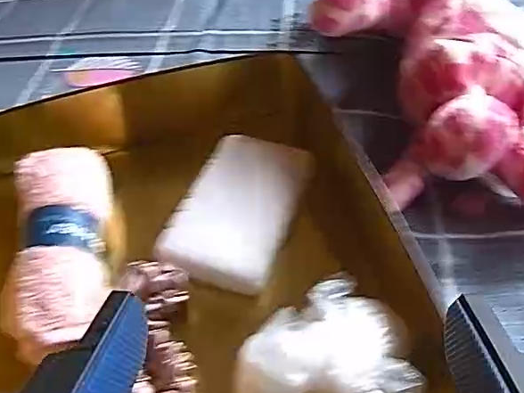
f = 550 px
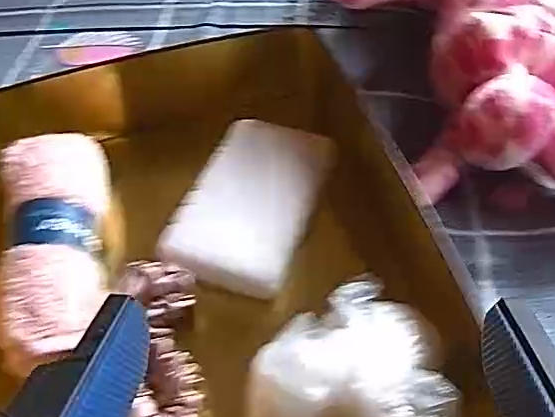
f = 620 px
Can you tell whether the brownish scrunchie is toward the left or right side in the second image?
left
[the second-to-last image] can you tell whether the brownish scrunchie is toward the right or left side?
left
